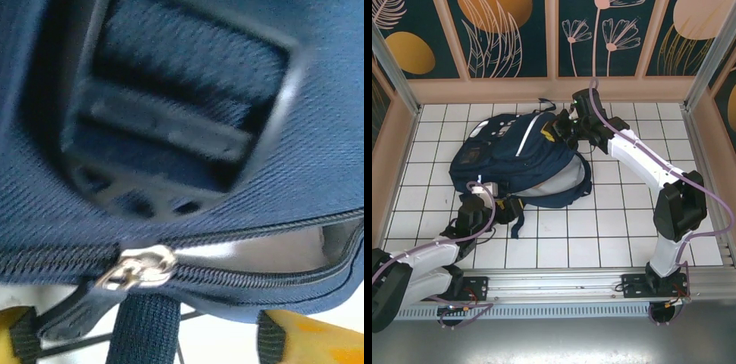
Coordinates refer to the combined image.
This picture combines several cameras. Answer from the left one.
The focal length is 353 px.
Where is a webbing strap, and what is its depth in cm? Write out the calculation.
Location: (137, 357)
Edges: (109, 348), (173, 362)
Size in the image = √((173 - 109)² + (362 - 348)²) = 66 px
Real size ≈ 1.9 cm
Distance from the camera = focal length × real size / size in the image = 353 × 1.9 / 66 = 10.2 cm
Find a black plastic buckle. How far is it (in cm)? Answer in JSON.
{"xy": [171, 116], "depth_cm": 7.2}
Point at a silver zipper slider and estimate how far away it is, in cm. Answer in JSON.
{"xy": [137, 268], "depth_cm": 8.6}
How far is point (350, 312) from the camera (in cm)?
31.2
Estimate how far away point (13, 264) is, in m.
0.075
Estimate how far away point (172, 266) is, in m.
0.090
